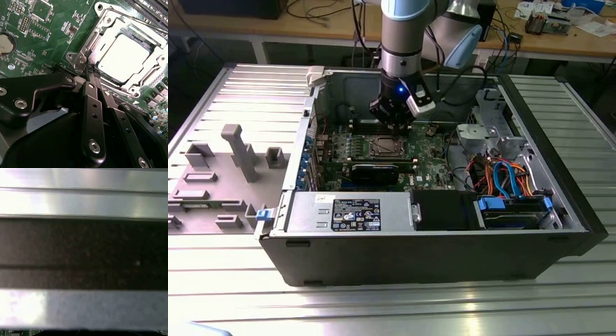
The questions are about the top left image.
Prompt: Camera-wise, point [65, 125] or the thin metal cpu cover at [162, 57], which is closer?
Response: point [65, 125]

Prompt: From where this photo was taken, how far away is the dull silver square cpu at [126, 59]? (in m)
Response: 0.150 meters

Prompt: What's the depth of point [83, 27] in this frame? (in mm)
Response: 141 millimeters

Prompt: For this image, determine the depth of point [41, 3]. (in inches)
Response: 5.1 inches

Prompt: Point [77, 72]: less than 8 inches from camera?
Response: yes

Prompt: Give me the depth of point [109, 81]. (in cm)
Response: 16.8 centimeters

